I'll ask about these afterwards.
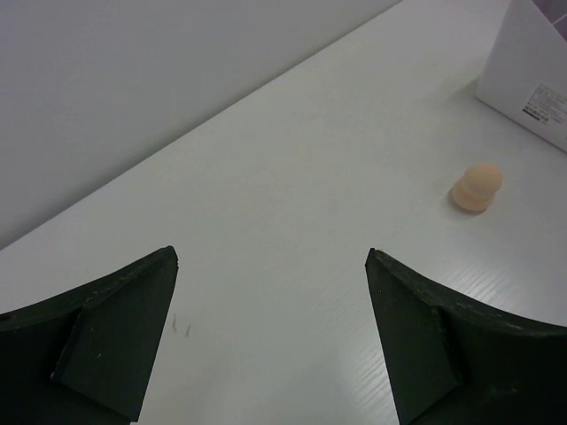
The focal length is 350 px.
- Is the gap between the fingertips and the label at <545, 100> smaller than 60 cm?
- Yes
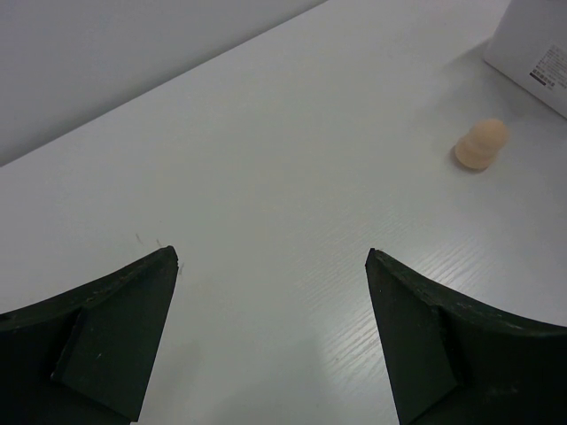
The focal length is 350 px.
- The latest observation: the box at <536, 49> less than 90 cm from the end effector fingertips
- Yes
